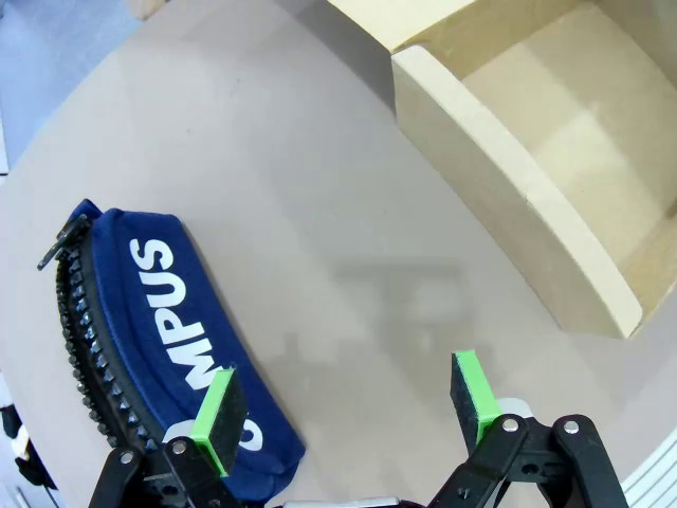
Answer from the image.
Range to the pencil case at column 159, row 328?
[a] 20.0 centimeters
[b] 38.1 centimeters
a

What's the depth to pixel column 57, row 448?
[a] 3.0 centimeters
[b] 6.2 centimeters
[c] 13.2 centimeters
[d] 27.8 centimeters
d

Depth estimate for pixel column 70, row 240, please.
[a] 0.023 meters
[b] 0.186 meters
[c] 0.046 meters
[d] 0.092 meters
b

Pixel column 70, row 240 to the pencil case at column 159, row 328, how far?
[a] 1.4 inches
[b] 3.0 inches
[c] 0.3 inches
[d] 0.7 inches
b

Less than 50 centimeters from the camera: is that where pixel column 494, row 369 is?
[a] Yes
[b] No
a

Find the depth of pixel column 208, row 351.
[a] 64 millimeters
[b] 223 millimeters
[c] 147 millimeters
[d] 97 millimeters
b

